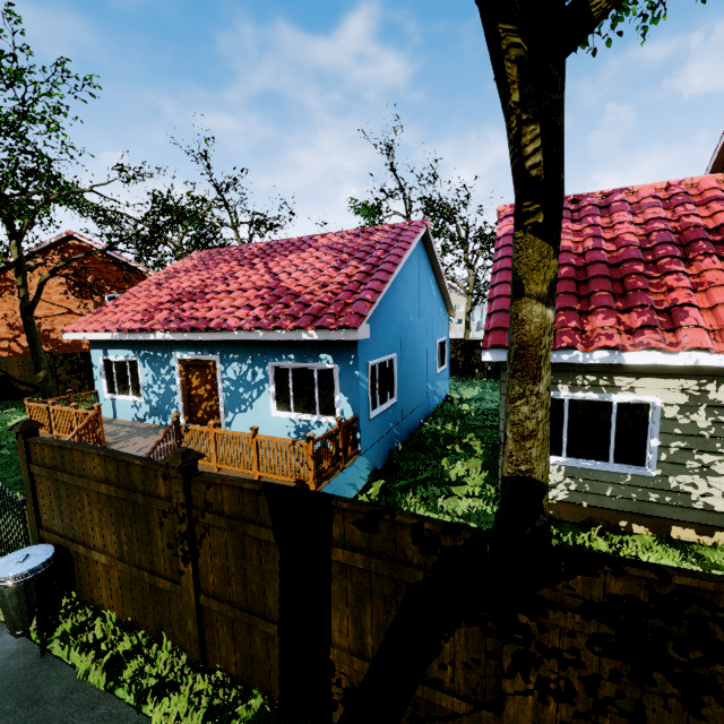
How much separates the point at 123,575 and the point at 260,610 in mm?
2294

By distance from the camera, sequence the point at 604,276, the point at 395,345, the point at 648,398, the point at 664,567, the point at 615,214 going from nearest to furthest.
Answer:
the point at 664,567 < the point at 648,398 < the point at 604,276 < the point at 615,214 < the point at 395,345

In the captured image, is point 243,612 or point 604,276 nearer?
point 243,612

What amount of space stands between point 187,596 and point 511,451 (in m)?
3.96

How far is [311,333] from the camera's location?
7773mm

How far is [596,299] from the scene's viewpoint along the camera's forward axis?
6.43m

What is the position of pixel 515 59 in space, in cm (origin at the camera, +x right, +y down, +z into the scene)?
(118, -232, 278)

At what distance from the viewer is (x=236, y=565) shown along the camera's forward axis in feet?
12.5

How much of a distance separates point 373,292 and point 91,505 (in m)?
6.30

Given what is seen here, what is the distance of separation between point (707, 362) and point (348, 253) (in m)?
8.39

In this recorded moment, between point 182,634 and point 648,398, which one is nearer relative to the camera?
point 182,634

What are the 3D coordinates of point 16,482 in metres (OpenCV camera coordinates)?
(-8.70, 3.03, 9.12)

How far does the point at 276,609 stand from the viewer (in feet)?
11.9

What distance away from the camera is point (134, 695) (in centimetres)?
397

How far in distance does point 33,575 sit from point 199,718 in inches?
120

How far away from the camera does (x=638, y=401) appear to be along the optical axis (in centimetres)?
619

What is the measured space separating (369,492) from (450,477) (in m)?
1.99

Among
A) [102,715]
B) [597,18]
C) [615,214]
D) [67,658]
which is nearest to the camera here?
[597,18]

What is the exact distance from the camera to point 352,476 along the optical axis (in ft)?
26.2

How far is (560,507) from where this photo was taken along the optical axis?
6922 mm

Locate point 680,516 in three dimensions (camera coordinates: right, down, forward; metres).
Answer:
(5.39, 2.62, 6.13)

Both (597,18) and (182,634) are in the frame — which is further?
(182,634)

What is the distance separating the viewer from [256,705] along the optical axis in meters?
3.67
